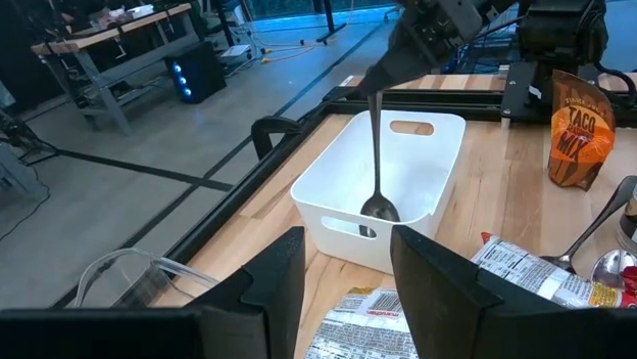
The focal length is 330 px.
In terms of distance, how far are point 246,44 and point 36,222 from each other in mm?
3129

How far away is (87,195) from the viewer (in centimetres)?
234.1

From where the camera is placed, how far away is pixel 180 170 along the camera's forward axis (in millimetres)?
2369

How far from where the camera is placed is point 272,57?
417.7 cm

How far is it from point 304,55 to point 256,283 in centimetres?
418.6

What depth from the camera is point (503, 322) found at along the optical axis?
0.170ft

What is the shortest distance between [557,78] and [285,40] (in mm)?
4562

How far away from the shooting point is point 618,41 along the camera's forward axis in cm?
254.5

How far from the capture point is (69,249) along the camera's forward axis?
189.8 cm

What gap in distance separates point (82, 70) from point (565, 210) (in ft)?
11.74

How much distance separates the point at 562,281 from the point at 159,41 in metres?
3.94

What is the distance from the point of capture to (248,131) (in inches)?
104.26

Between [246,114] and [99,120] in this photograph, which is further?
[99,120]

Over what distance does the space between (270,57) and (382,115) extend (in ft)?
13.39

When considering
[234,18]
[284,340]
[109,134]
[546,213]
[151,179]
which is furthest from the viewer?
[234,18]

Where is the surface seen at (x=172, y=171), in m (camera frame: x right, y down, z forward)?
(-1.050, -0.058, 2.379)

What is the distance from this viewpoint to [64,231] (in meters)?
2.05

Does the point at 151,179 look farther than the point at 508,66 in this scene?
Yes

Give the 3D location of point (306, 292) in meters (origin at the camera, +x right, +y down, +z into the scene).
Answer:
(-0.012, 0.113, 0.333)

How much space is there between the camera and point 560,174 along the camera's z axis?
36.9 cm

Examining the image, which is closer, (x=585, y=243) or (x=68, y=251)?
(x=585, y=243)

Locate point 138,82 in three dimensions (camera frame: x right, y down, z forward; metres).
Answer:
(-1.855, -0.999, 3.416)

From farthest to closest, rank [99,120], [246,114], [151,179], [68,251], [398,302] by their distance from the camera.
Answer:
[99,120] > [246,114] > [151,179] > [68,251] > [398,302]
